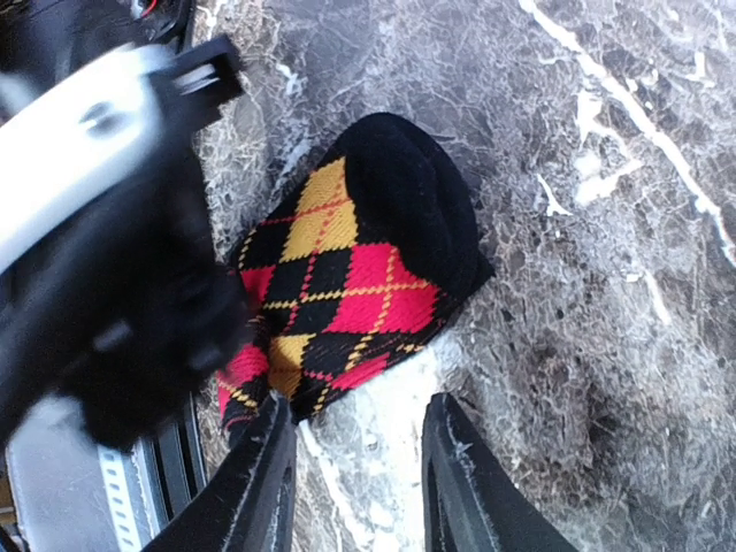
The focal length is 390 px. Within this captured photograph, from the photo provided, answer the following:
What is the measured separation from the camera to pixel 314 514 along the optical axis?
0.474 feet

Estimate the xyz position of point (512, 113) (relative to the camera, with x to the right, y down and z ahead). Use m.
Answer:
(0.057, -0.060, 0.128)

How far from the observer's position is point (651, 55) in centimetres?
10.2

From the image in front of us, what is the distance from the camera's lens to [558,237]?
0.116 m

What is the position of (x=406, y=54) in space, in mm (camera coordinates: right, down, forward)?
(22, -96, 152)

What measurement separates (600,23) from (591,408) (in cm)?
14.3

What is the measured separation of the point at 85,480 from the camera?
0.238m

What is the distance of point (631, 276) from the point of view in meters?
0.103

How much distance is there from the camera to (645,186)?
0.103m

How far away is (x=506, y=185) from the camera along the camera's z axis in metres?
0.126

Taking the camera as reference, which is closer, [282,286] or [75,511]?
[282,286]

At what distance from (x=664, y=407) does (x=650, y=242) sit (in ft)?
0.172

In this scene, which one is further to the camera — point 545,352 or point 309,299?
point 309,299

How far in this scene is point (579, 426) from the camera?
10.5 cm

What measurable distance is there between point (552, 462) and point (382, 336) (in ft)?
0.234

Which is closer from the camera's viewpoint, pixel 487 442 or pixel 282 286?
pixel 487 442

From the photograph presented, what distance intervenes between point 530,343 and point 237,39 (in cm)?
23.6
